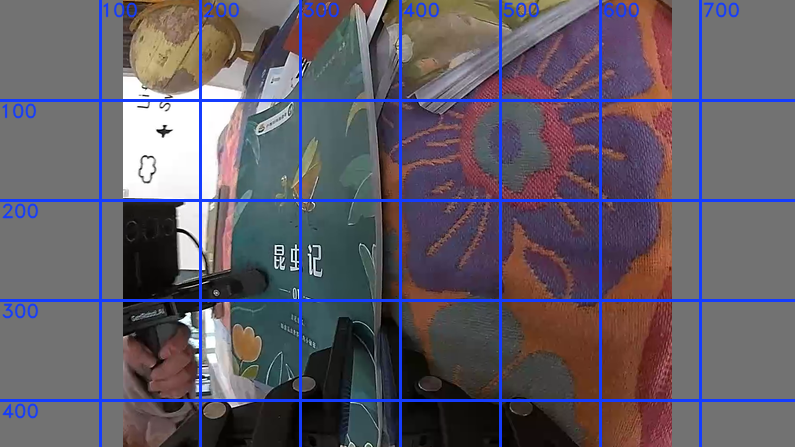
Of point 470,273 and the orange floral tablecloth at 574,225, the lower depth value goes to the orange floral tablecloth at 574,225.
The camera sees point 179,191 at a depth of 1421 mm.
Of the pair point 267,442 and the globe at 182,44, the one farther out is the globe at 182,44.
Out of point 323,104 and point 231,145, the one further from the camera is point 231,145.
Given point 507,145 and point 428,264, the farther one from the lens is point 428,264.
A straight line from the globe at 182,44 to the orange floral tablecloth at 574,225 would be 504 mm long.
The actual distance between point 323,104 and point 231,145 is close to 397 mm.
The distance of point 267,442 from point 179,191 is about 1901 mm.
